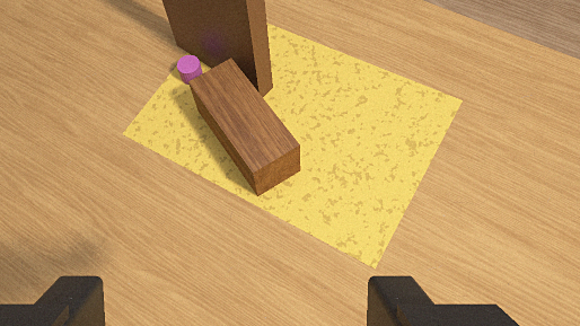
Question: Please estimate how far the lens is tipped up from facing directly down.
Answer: 27°

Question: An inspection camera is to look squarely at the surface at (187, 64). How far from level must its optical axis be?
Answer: 90°

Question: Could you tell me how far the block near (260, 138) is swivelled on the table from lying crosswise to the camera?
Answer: 56°

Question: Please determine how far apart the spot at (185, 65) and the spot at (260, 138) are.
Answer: 5.8 inches

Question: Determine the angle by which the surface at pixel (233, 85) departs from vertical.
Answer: 90°

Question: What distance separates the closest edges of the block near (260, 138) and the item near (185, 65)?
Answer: 1.3 inches

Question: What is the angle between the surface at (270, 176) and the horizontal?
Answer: 90°

